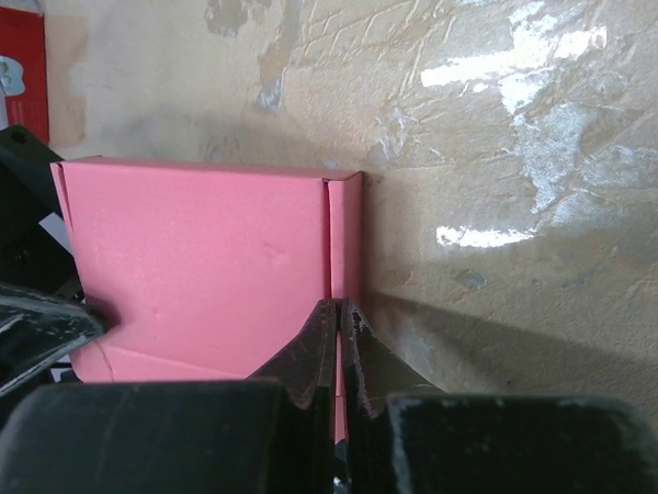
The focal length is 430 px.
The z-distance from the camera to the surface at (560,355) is 4.5 inches.
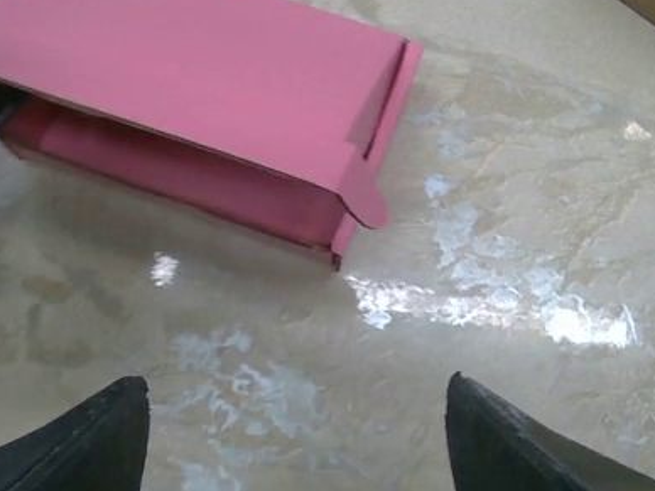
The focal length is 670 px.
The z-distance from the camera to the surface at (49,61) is 6.8 inches.
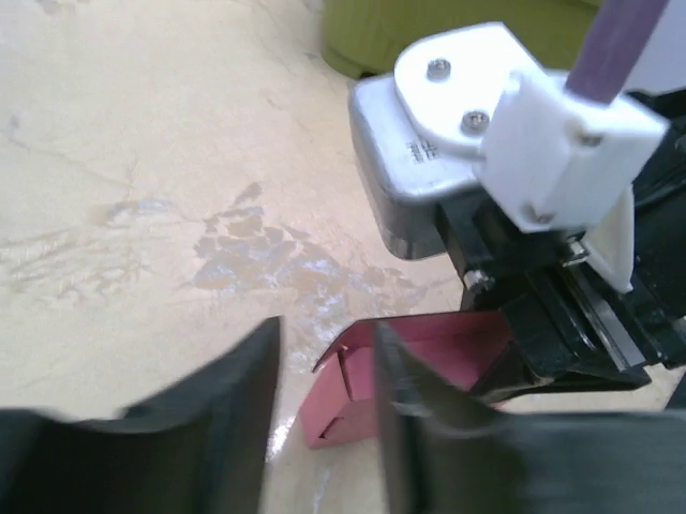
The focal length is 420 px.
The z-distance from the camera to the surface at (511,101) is 2.5 inches.
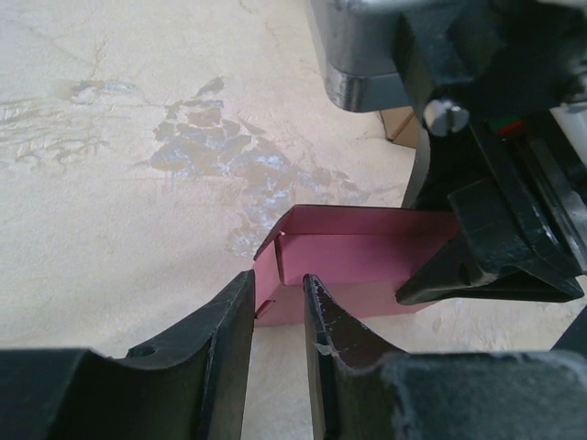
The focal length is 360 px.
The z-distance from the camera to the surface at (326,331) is 3.4 inches.
